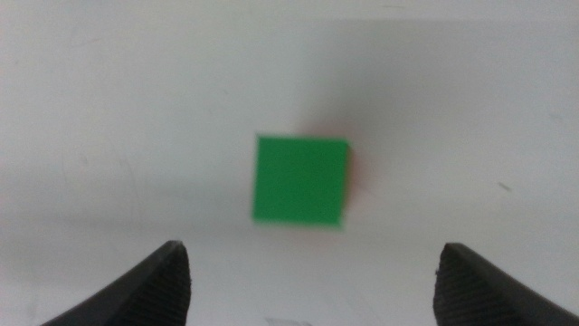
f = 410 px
how far away is the spot at (299,260) from the spot at (363,242)
[1] 88 mm [2] 155 mm [3] 274 mm [4] 49 mm
[4]
how far away is the spot at (129,212) from the spot at (97,260)
[1] 48 mm [2] 99 mm
[1]
how far away is the spot at (223,94) from the spot at (30,196)
[1] 185 mm [2] 375 mm [3] 91 mm
[1]
Tell me the distance from the viewpoint to the spot at (30,196).
[1] 343 mm [2] 109 mm [3] 194 mm
[1]
Need depth of the spot at (97,260) from the camera.
[1] 613 mm [2] 333 mm
[2]
what depth is the spot at (299,260) at
[1] 615 mm [2] 156 mm [3] 310 mm
[3]
Is the gap between the camera and the spot at (515,167) smaller than 700 mm?
[1] No [2] Yes
[2]
Looking at this photo, what's the depth of the spot at (363,242)?
[1] 304 mm [2] 176 mm [3] 59 mm [4] 102 mm
[1]
